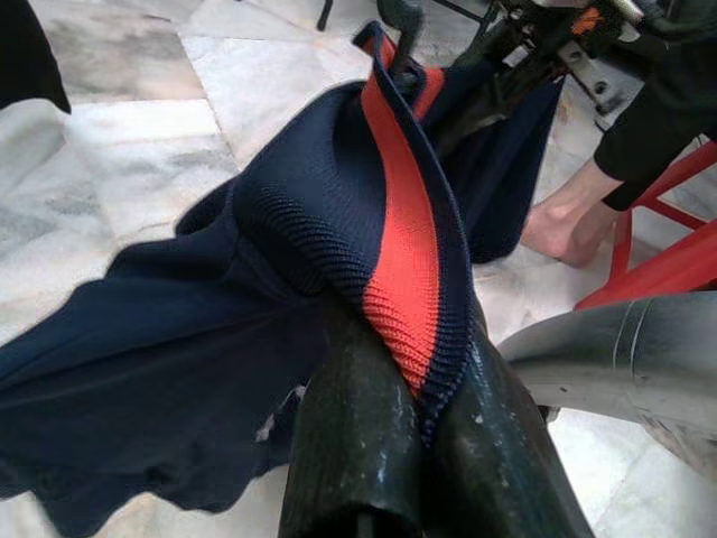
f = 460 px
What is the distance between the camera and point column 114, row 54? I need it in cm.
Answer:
104.5cm.
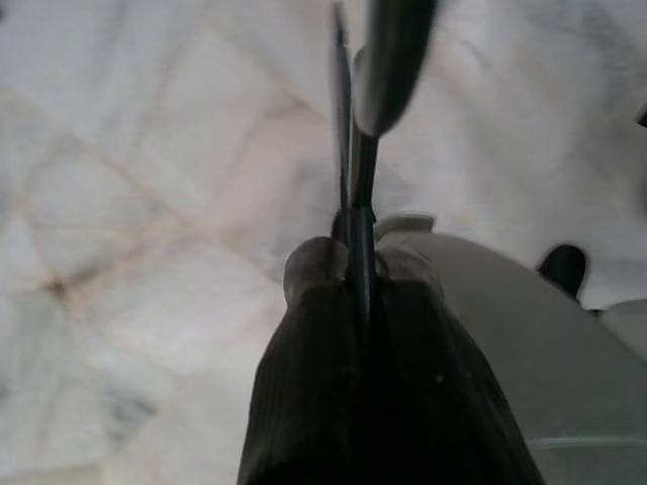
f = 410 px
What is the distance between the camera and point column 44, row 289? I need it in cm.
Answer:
65.7cm.
